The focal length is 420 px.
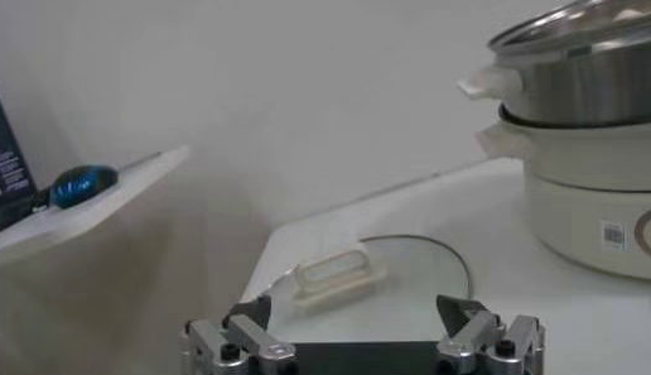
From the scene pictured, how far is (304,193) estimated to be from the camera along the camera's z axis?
0.788 meters

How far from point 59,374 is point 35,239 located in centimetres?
82.0

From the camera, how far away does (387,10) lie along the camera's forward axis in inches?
26.58

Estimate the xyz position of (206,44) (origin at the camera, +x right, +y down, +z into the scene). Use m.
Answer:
(-0.203, -0.242, 0.720)

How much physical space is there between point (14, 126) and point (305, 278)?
68.9 centimetres

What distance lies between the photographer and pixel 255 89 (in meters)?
0.736

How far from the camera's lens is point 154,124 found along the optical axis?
0.774 meters

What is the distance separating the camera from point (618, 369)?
11.12 inches

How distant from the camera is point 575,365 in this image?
298mm

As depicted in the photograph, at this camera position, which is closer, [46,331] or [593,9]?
[593,9]

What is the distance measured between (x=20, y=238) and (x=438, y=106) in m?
0.613

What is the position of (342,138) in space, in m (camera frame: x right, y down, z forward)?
(0.031, -0.087, 0.749)

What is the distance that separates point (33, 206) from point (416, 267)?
55.7 cm

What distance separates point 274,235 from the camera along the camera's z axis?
0.765 m

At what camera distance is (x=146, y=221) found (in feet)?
2.758

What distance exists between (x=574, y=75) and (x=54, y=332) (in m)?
1.136

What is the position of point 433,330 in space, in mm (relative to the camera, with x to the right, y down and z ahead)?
(103, 136, 386)

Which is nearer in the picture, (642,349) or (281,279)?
(642,349)

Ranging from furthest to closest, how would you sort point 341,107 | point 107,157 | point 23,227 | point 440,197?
point 107,157, point 341,107, point 440,197, point 23,227

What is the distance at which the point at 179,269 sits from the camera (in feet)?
2.854

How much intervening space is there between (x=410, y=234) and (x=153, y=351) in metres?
0.711

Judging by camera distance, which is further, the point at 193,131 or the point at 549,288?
the point at 193,131

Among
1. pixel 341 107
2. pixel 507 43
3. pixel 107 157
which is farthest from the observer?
pixel 107 157
